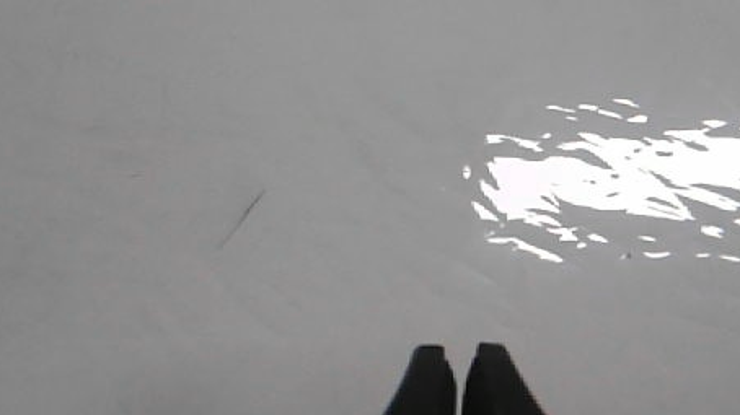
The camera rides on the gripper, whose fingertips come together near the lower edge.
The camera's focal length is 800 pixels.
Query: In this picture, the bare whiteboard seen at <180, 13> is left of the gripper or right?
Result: left
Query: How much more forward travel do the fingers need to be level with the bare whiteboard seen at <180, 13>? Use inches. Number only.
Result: 4.8
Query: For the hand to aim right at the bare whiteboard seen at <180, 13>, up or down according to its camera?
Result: up
